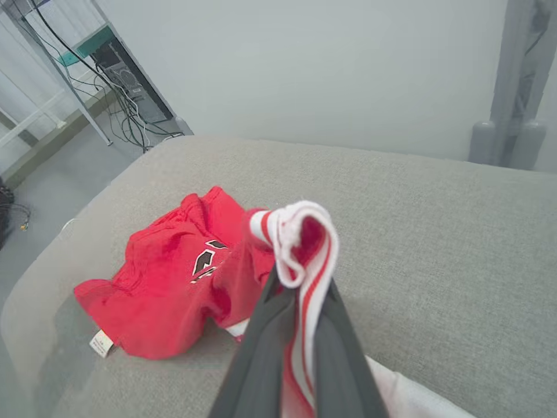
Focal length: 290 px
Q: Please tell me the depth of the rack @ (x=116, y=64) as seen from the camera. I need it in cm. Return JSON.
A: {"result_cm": 156.0}
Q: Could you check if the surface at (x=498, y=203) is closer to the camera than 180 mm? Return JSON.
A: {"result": false}
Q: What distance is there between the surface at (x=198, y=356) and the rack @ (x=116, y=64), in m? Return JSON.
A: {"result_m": 1.736}
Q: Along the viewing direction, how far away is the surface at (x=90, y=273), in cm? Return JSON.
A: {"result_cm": 42.5}
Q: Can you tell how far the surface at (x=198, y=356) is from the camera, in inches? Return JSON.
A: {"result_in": 10.5}
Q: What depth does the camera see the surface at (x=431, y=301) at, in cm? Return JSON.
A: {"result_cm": 22.3}
